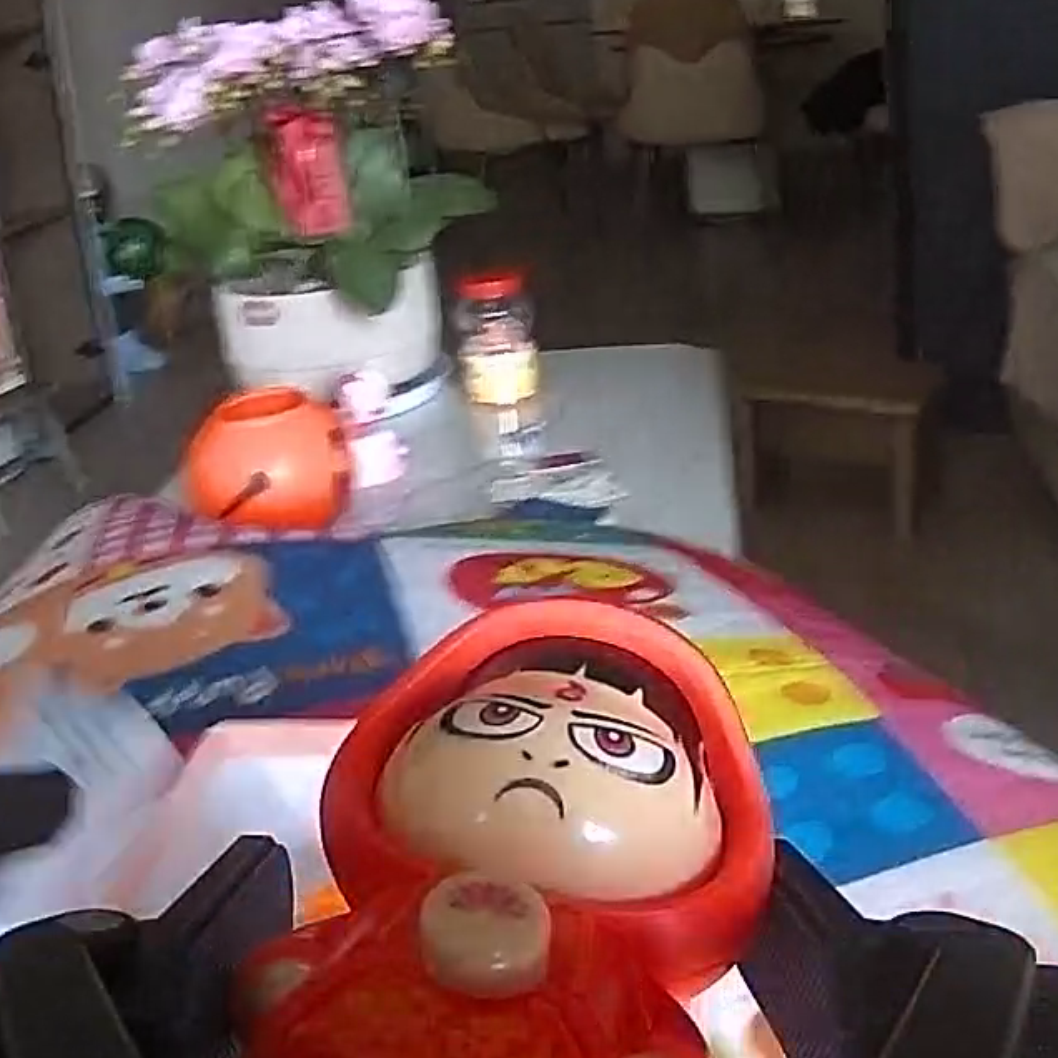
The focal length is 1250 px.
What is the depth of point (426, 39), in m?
1.27
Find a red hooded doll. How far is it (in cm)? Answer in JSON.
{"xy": [518, 910], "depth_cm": 9.6}
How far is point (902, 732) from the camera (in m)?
0.53
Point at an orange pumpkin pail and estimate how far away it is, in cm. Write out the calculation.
Location: (265, 469)
Edges: (183, 459), (353, 459)
Size in pixels = 353 - 183 = 170 px
Actual size ≈ 14.8 cm
Distance = focal length · actual size / size in pixels = 1250 · 14.8 / 170 = 108.8 cm
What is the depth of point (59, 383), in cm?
280.8
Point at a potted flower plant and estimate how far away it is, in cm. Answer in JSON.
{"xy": [315, 212], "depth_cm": 133.6}
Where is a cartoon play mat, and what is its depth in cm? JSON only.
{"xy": [959, 776], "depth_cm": 49.8}
